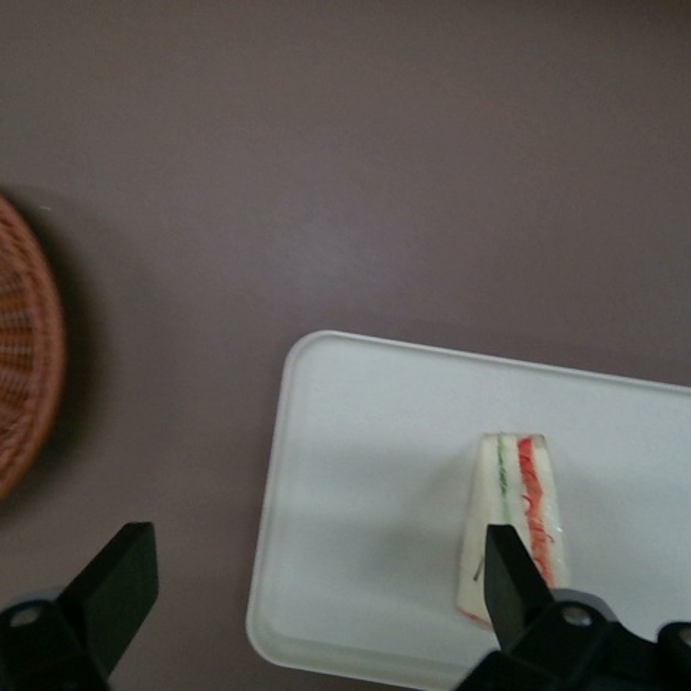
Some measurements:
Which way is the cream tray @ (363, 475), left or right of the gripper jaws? right
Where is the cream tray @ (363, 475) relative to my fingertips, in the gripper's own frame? right: 0.4 inches, down: 3.4 inches, forward: 10.2 inches
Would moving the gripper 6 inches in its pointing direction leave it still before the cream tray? yes
